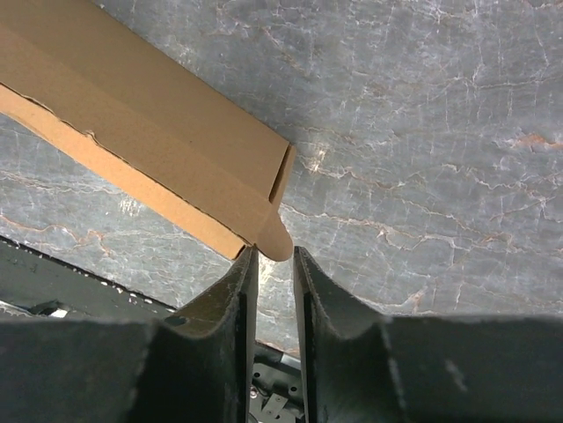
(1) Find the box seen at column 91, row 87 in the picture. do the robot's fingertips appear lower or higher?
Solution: lower
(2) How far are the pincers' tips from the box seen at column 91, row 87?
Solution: 11.3 cm
